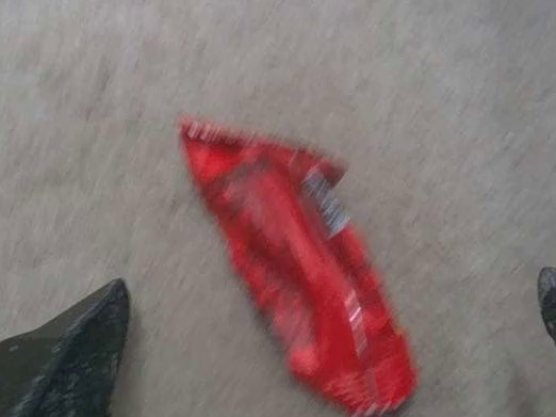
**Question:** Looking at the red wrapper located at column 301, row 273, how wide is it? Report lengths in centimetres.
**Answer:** Approx. 3.2 centimetres

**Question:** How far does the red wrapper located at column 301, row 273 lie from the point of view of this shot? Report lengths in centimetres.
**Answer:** Approx. 13.2 centimetres

